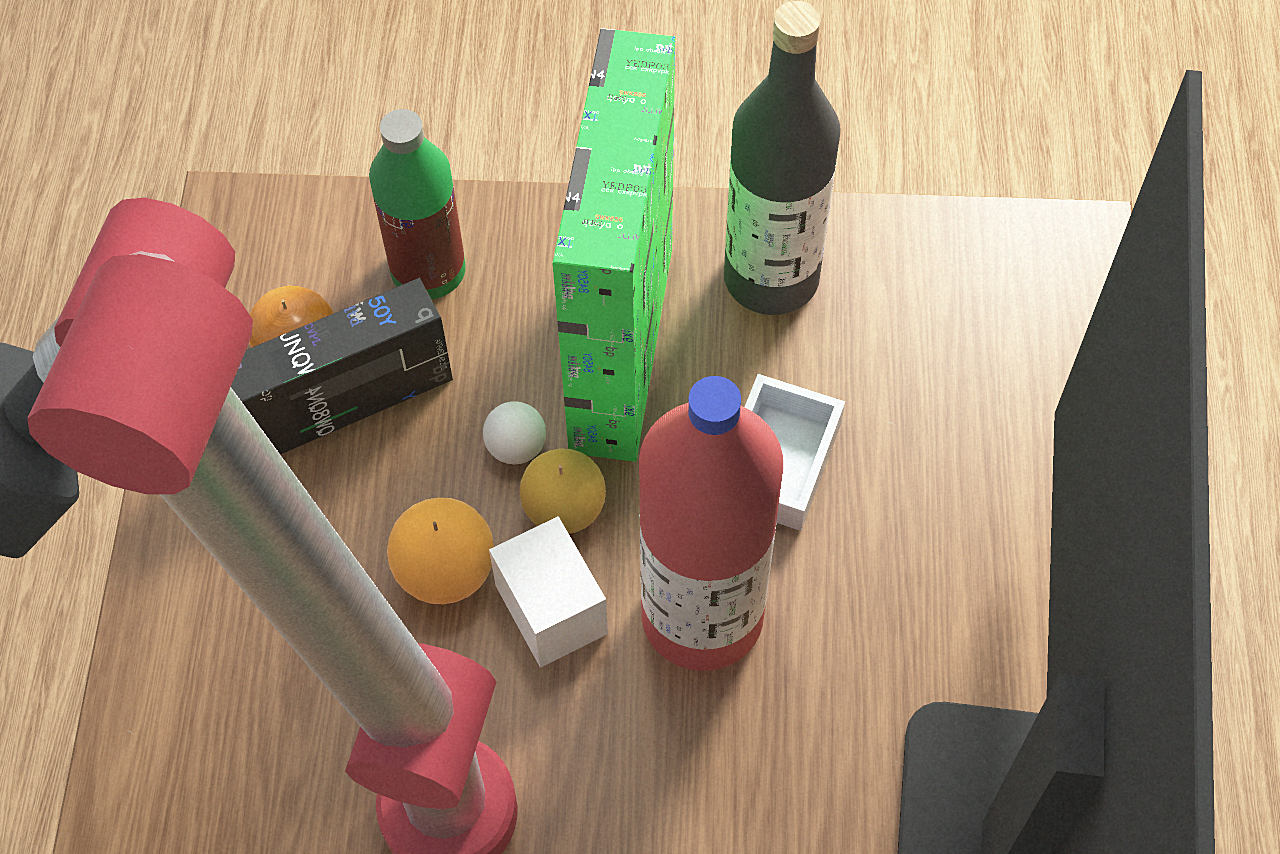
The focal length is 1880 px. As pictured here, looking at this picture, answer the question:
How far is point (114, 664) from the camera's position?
4.358 feet

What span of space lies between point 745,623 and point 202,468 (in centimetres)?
53.9

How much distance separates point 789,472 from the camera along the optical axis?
1.395 meters

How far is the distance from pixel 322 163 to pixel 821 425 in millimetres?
1174

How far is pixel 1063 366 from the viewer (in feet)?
4.727

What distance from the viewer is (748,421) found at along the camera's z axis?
1.106 meters

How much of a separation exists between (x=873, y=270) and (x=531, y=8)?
1173 millimetres

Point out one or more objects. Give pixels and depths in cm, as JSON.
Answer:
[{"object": "bottle", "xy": [707, 526], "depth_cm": 111.9}]

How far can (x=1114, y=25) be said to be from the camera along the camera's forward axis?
2500 millimetres

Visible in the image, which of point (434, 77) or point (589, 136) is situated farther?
point (434, 77)

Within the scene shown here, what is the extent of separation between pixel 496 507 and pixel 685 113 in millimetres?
1159

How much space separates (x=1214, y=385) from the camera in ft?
7.328

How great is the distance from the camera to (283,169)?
2.395m

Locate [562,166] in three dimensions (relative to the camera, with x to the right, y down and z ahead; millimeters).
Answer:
(-99, -333, 2395)

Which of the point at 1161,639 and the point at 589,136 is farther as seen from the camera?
the point at 589,136

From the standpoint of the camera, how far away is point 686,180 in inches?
93.81

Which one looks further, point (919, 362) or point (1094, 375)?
point (919, 362)

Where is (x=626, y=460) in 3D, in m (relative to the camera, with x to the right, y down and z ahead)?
(-0.010, 0.025, 1.403)
